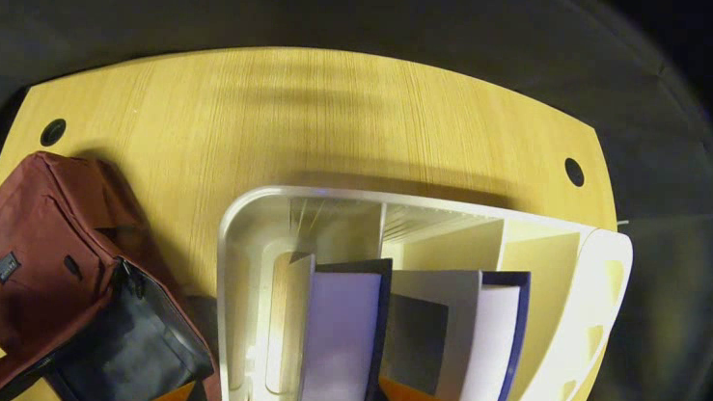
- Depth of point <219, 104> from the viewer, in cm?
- 36.0cm
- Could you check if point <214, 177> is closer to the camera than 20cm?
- no
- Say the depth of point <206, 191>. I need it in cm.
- 32.7cm
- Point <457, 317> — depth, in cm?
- 12.5cm
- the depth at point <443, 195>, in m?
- 0.391m
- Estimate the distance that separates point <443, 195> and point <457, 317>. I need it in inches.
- 11.1in
